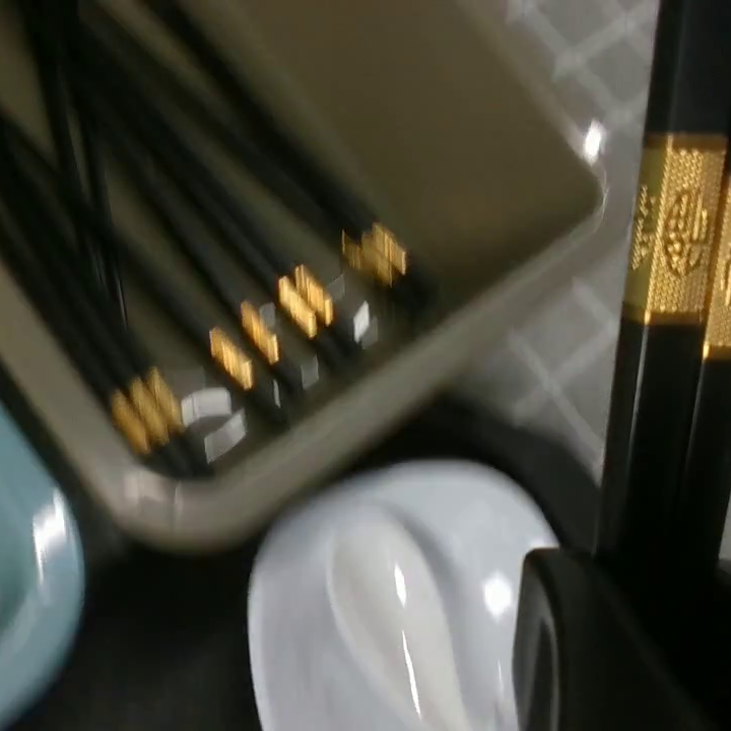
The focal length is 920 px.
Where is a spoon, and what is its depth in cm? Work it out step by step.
Position in the image: (383, 592)
Opposite edges: (346, 645), (446, 614)
Span in the image = sqrt((446 - 346)^2 + (645 - 614)^2) = 105 px
Actual span ≈ 3.8 cm
Depth = focal length * actual span / span in the image = 920 * 3.8 / 105 = 33.3 cm
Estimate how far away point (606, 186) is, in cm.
32.1
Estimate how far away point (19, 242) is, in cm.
35.0
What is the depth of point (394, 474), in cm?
33.4
